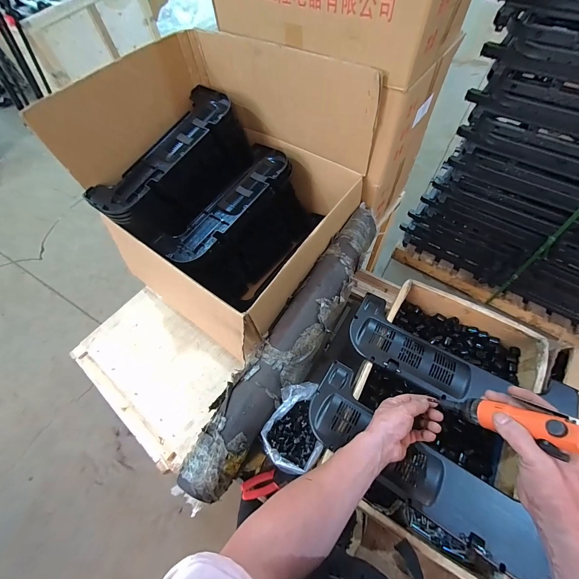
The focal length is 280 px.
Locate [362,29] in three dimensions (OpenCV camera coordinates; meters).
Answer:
(0.146, -0.517, 0.552)

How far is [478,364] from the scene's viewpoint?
708 mm

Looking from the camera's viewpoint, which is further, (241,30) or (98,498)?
(98,498)

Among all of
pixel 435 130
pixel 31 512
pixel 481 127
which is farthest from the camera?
pixel 435 130

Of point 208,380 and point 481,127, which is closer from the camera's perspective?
point 208,380

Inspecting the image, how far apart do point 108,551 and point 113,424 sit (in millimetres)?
524

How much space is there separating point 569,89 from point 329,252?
87.8 centimetres

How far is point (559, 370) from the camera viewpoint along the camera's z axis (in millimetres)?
668

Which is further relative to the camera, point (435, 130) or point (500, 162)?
point (435, 130)

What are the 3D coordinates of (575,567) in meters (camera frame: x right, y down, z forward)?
(0.316, 0.306, 0.306)

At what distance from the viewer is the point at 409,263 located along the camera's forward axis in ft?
5.68

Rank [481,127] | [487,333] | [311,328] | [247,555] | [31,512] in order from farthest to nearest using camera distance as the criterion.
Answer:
[31,512], [481,127], [487,333], [311,328], [247,555]

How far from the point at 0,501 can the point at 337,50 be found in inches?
87.79

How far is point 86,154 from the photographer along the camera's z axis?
0.70 meters

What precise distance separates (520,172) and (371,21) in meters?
0.90

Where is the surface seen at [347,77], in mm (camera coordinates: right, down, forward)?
(131, -478, 628)

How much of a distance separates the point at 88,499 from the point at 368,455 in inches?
60.66

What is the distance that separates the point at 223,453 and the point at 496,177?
1.38m

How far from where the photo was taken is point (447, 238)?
165.6 cm

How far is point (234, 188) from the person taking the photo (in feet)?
2.81

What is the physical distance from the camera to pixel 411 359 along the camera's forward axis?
62.4cm

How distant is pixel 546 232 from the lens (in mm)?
1150

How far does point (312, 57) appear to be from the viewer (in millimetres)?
644
